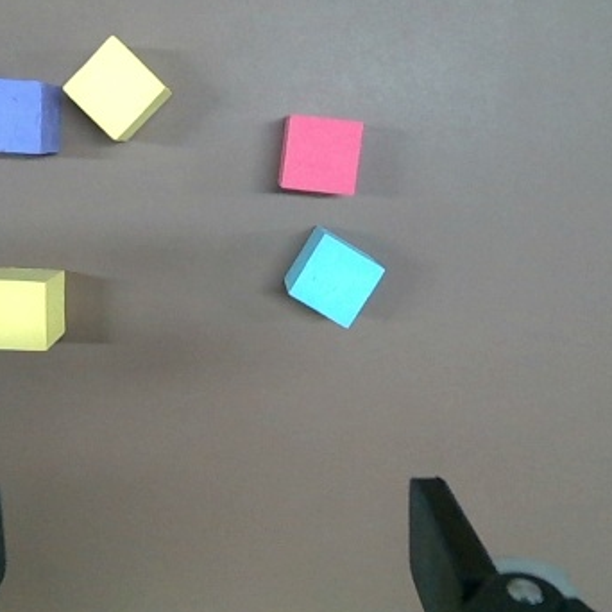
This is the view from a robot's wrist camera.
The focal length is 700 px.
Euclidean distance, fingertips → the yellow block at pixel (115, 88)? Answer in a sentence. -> The separation between the fingertips and the yellow block at pixel (115, 88) measures 430 millimeters.
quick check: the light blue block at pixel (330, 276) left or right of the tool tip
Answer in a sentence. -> Aligning the TCP with the light blue block at pixel (330, 276) requires a shift to the right.
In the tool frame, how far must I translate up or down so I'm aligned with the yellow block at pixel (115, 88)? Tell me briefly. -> Go 133 millimeters up.
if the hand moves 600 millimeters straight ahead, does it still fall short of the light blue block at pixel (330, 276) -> no
